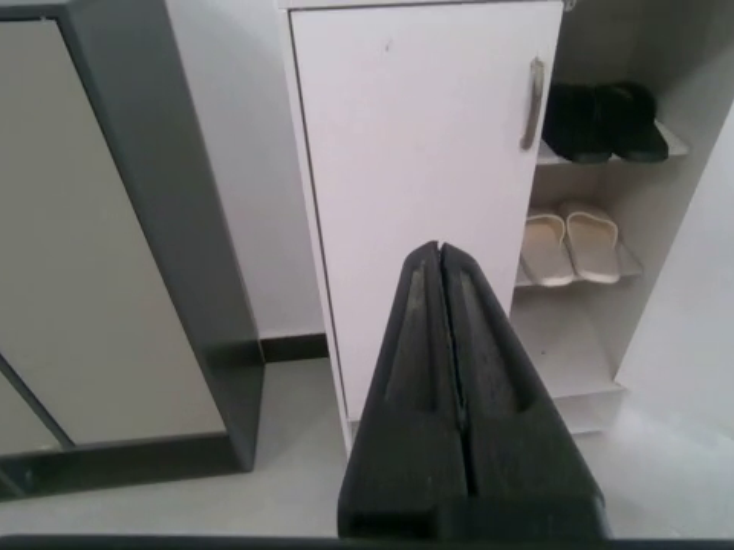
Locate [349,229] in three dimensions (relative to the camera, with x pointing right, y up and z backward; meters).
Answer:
(-0.018, 0.048, -0.534)

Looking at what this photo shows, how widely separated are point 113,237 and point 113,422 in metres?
0.325

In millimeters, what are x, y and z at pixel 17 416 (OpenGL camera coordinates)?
(-465, -189, -687)

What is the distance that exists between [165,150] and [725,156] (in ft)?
2.040

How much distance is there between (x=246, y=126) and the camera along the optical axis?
713mm

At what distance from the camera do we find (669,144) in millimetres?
581

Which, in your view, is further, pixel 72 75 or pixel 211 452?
pixel 211 452

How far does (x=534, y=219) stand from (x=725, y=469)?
0.545m

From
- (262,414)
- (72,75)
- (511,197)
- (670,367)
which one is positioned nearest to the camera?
(72,75)

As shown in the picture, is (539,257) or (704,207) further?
(539,257)

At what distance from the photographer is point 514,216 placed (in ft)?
1.761

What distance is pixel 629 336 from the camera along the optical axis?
0.719 meters

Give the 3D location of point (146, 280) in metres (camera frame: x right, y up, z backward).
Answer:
(-0.241, -0.006, -0.560)

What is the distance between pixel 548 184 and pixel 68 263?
67.4cm

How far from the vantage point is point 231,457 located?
0.807 meters

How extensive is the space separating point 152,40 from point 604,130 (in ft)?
1.781

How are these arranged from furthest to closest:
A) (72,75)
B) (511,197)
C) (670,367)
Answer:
(670,367) > (511,197) > (72,75)

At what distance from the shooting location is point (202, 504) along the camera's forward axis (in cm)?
80.1

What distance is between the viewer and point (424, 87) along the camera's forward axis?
0.447 meters

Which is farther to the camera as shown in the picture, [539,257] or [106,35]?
[539,257]

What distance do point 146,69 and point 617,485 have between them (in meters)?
0.890

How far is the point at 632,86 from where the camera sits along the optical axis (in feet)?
2.227

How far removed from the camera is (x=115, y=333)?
23.84 inches
